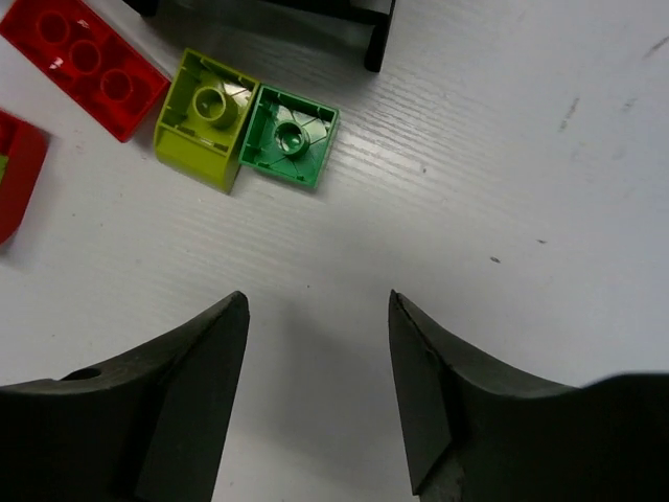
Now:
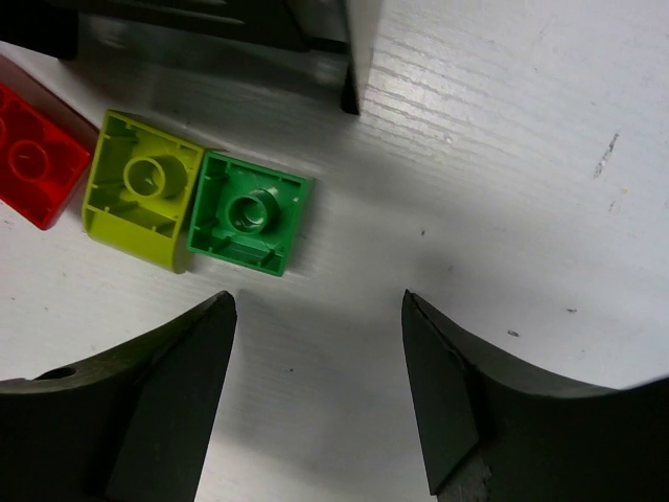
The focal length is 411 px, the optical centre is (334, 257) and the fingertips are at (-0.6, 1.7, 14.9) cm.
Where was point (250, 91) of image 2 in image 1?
[293, 49]
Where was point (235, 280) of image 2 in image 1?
[270, 201]
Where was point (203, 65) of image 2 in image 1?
[257, 26]
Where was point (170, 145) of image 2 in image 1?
[232, 80]
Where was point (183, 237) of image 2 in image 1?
[235, 155]
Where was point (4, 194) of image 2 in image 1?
[93, 109]
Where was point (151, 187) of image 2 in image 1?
[213, 112]
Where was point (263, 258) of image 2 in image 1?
[298, 177]
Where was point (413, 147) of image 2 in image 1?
[419, 101]
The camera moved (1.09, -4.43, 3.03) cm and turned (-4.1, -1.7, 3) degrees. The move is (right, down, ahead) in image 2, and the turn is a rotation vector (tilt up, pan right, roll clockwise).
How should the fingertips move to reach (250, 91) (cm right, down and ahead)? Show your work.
Same point in image 1: (293, 49)
Lens distortion: small
Without the rotation = (293, 49) rotated by (4.1, 1.7, -3) degrees = (292, 14)
Parallax in y = 14 - 91 = -77 px
Pixels from centre = 14 - 257 = -243 px
Depth = (focal length * move down - pixels from centre * move ahead) / parallax = (411 * (-4.43) - (-243) * 3.03) / (-77) = (-1820.73 - (-736.29)) / (-77) = -1084.44 / (-77) = 14.1 cm
Right of the camera = (x - centre x) * depth / focal length = (250 - 334) * 14.1 / 411 = -2.9 cm
Down from the camera = (y - centre y) * depth / focal length = (91 - 257) * 14.1 / 411 = -5.7 cm
Offset = (right, down, depth) - fingertips = (-2.9, -5.7, 14.1) - (-0.6, 1.7, 14.9) = (-2.3, -7.4, -0.8) cm
Between the fingers? no
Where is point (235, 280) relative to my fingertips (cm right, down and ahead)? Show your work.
Same point in image 1: (270, 201)
Lens distortion: small
Without the rotation = (270, 201) rotated by (4.1, 1.7, -3) degrees = (278, 174)
Parallax in y = 174 - 280 = -106 px
Pixels from centre = 174 - 257 = -83 px
Depth = (focal length * move down - pixels from centre * move ahead) / parallax = (411 * (-4.43) - (-83) * 3.03) / (-106) = (-1820.73 - (-251.49)) / (-106) = -1569.24 / (-106) = 14.8 cm
Right of the camera = (x - centre x) * depth / focal length = (235 - 334) * 14.8 / 411 = -3.6 cm
Down from the camera = (y - centre y) * depth / focal length = (280 - 257) * 14.8 / 411 = 0.8 cm
Offset = (right, down, depth) - fingertips = (-3.6, 0.8, 14.8) - (-0.6, 1.7, 14.9) = (-3.0, -0.9, -0.1) cm
Between the fingers? maybe
